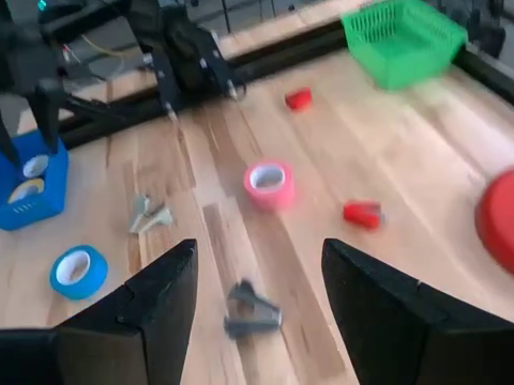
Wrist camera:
If a waterline drawn on the image rose steadily from its bottom edge, which of the pink tape roll located at (267, 181) or the blue tape roll located at (79, 267) would it reach last?
Answer:
The pink tape roll.
If the robot turned its wrist camera as little as possible so that the blue tape roll located at (79, 267) just slipped out of view, would it turn left or right?
Answer:
Right.
Seen through the back of a slide of this image, which side holds the blue tape roll located at (79, 267), right or left?
Answer:
Right.
